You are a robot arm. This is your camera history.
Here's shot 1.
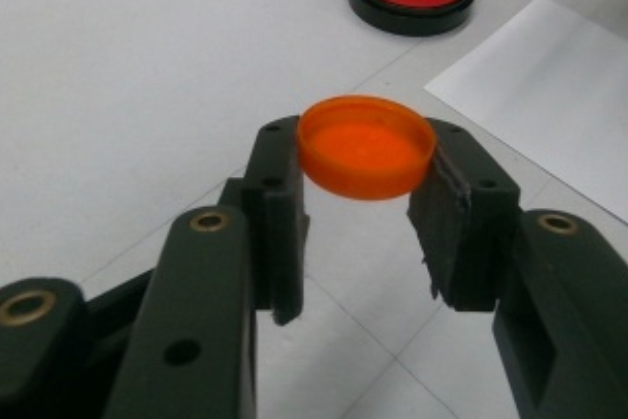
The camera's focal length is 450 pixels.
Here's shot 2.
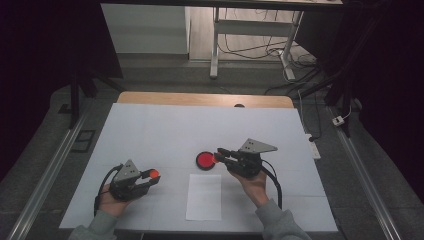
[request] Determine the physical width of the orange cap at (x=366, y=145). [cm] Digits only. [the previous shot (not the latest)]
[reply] 3.1
